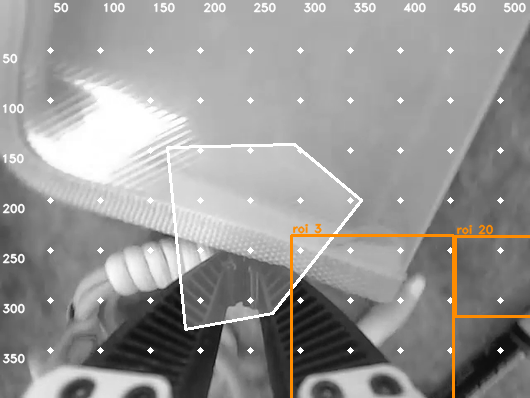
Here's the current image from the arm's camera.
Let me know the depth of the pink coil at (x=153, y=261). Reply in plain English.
Measured from the camera, the pink coil at (x=153, y=261) is 120 millimetres away.
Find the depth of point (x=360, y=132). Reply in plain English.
The depth of point (x=360, y=132) is 123 millimetres.
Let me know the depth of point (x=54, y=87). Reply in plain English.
In camera coordinates, point (x=54, y=87) has a depth of 112 millimetres.
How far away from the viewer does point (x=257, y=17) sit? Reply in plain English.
Point (x=257, y=17) is at a depth of 110 millimetres.
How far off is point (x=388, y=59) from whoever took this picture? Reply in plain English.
Point (x=388, y=59) sits 116 millimetres from the camera.
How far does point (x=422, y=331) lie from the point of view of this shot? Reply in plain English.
The camera is separated from point (x=422, y=331) by 149 millimetres.
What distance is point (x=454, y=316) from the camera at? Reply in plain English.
The camera sees point (x=454, y=316) at a depth of 147 millimetres.
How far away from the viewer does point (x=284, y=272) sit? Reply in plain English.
The distance between the lens and point (x=284, y=272) is 112 millimetres.
